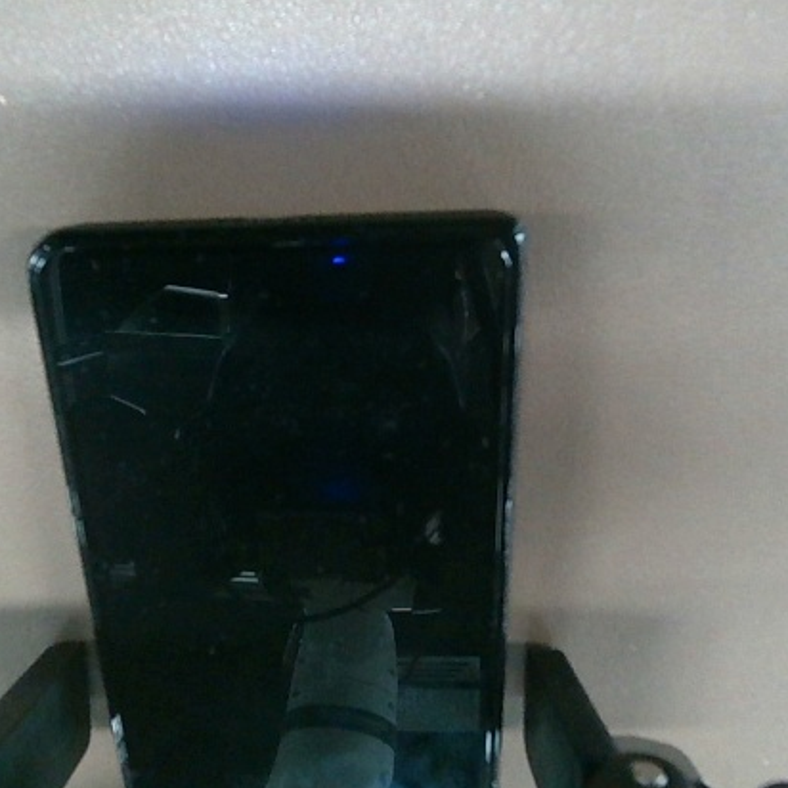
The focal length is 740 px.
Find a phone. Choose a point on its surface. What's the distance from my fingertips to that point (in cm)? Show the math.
Where the fingertips would meet: pixel (315, 666), depth ≈ 16.4 cm
Phone: pixel (280, 393), depth ≈ 11.1 cm
Forward = object depth − fingertip depth = 11.1 − 16.4 = -5.3 cm
Right of the fingertips ≈ -0.2 cm
Down from the fingertips ≈ -6.0 cm
Distance = √(forward² + right² + down²) = √((-5.3)² + (-0.2)² + (-6.0)²) = 8.0 cm
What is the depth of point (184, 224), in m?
0.108
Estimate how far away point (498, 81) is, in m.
0.106
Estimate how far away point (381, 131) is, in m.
0.108
